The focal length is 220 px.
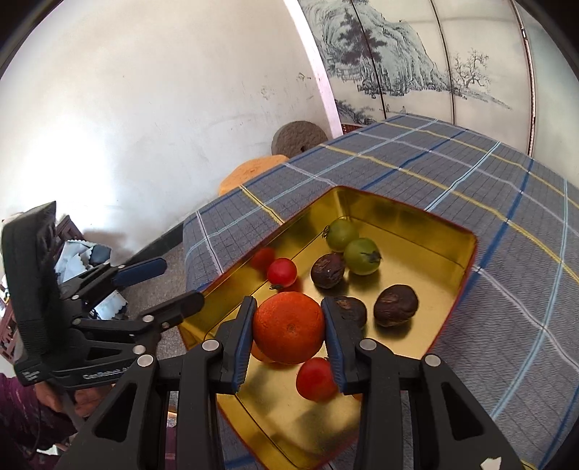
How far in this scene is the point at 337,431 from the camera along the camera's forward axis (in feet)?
0.393

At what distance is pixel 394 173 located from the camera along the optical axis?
0.324 meters

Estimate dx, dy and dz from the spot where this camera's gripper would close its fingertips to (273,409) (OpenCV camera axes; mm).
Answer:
(-13, 98, 18)

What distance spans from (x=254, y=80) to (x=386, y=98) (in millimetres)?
887

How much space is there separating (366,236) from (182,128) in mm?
1479

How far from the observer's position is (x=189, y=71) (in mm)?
1012

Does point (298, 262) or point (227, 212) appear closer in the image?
point (298, 262)

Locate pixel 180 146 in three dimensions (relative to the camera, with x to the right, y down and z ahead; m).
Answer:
(-0.736, -0.681, 1.282)

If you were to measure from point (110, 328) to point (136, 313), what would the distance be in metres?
1.515

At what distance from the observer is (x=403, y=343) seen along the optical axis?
153mm

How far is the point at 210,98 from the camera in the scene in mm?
1185

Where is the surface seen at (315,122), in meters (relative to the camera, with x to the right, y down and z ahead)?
(0.217, -0.993, 1.589)

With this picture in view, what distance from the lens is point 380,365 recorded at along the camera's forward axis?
0.062 meters

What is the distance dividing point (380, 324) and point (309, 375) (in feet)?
0.231

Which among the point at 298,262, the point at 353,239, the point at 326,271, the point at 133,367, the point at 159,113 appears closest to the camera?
the point at 133,367

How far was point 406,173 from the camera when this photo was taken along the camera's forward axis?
315mm

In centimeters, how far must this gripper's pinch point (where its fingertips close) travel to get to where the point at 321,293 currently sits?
9.4

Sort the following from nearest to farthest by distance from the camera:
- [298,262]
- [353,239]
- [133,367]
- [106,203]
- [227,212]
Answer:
[133,367] < [353,239] < [298,262] < [227,212] < [106,203]

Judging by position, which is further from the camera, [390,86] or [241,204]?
[390,86]

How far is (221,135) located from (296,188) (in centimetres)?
128.5

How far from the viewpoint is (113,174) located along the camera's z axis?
1.139 m

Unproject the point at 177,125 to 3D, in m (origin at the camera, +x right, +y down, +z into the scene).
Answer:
(-0.733, -0.800, 1.195)

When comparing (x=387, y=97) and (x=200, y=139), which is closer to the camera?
(x=387, y=97)

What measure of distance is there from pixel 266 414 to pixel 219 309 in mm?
115

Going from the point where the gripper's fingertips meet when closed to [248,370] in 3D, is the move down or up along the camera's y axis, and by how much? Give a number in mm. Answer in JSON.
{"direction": "down", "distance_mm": 78}

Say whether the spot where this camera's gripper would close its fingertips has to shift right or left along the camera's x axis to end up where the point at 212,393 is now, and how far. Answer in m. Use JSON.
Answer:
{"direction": "left", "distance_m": 0.025}

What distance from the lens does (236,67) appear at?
1124mm
